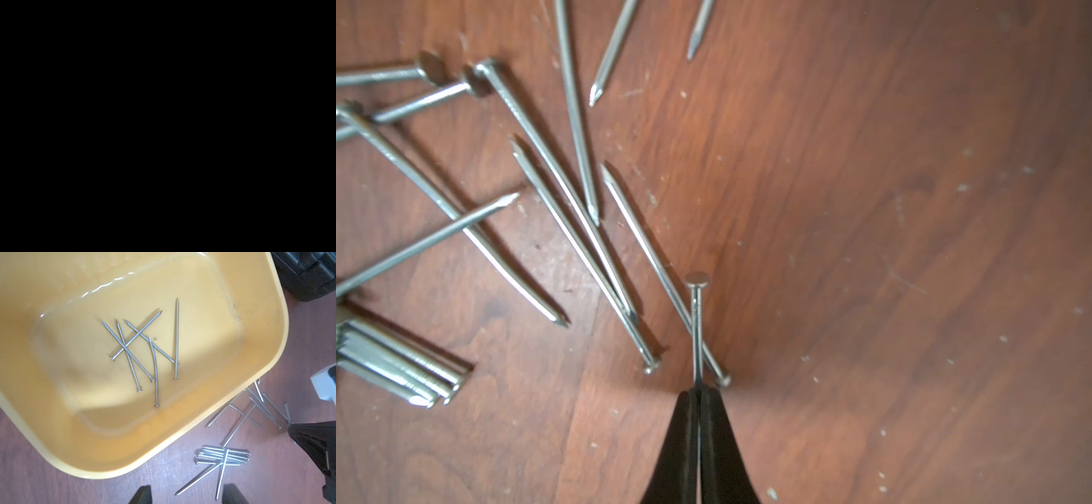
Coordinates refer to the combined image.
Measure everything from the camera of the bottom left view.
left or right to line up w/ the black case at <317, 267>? Right
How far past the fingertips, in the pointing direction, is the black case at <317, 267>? 173 mm
